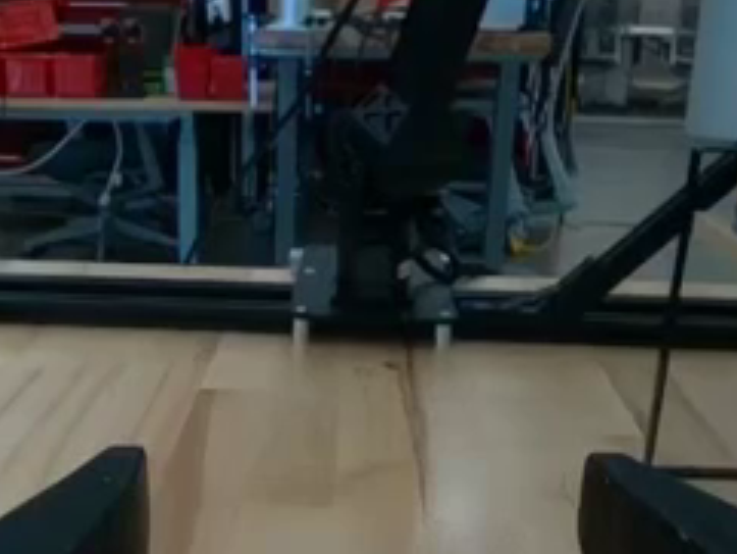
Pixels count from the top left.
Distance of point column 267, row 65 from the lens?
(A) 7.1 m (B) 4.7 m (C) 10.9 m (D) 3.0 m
D
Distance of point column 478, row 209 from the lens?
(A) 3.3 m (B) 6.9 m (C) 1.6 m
A
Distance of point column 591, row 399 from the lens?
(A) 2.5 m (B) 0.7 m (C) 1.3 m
B
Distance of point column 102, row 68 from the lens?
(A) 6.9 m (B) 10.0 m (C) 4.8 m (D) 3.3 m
D
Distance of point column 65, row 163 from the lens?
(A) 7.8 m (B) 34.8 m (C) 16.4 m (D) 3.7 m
D
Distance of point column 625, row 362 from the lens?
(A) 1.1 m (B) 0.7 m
B
